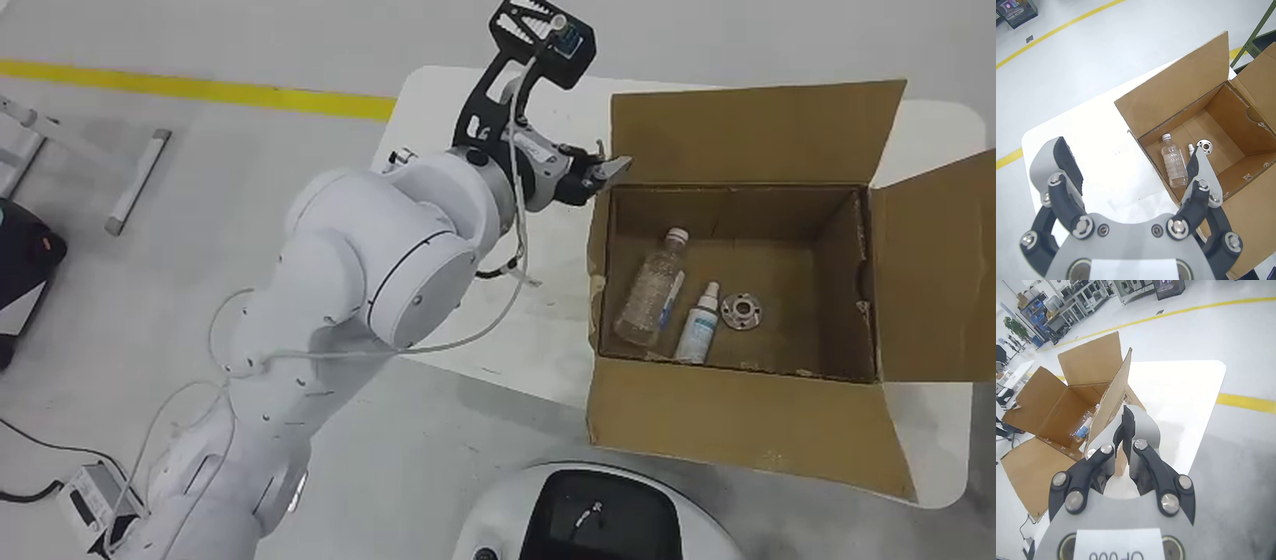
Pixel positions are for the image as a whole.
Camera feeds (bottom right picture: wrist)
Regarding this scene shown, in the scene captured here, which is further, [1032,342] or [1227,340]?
[1032,342]

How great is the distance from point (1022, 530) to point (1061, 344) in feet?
14.760

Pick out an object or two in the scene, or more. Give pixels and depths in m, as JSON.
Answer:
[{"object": "box", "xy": [1047, 407], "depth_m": 0.444}]

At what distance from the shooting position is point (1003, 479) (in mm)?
1623

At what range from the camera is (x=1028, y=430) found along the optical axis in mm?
402

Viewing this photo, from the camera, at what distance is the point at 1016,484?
0.823 feet

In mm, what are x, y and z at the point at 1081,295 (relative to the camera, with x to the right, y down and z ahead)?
(-1780, -4099, 3695)

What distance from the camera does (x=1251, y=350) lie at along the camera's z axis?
3.604 ft

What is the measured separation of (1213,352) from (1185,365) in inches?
42.01

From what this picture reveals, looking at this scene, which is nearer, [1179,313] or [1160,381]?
[1160,381]

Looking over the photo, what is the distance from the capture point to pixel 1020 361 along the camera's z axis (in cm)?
413.1

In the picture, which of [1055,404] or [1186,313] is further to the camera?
[1186,313]

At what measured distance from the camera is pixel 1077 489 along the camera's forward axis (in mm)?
62

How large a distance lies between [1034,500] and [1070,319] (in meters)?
5.997

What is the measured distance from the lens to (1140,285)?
8.535 ft

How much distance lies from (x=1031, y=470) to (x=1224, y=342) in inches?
68.77

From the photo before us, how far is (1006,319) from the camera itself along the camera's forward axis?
12.515 ft

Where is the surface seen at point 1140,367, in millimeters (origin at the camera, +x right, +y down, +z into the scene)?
(17, -249, 598)
